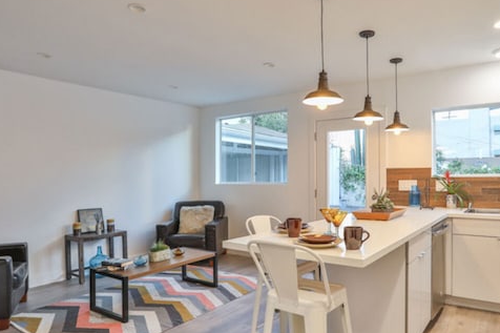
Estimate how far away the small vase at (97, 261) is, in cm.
405.9
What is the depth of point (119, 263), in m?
3.34
